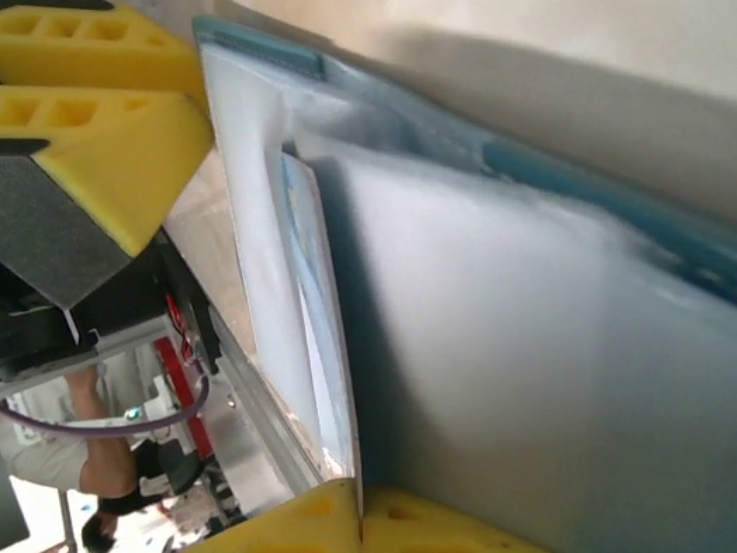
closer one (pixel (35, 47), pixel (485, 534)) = pixel (485, 534)
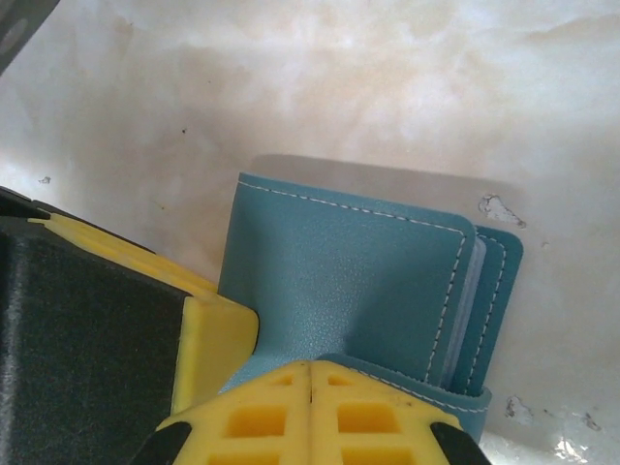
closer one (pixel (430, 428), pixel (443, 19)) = pixel (430, 428)
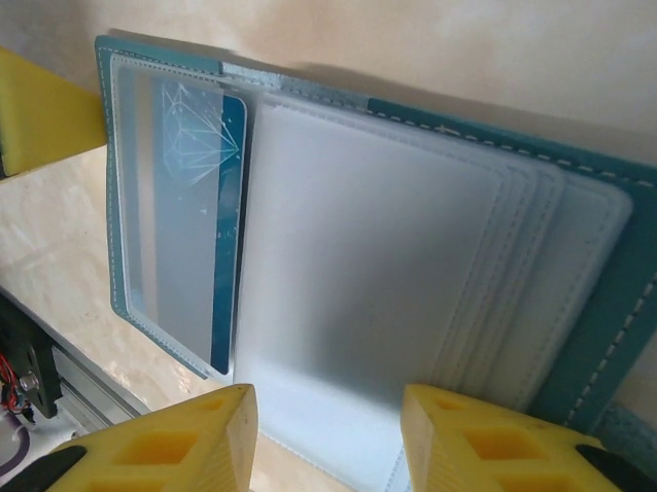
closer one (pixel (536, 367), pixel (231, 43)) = pixel (536, 367)
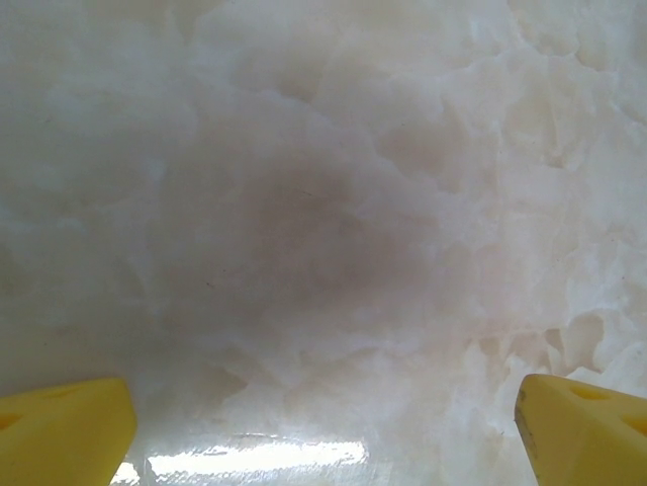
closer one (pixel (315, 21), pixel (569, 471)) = pixel (569, 471)
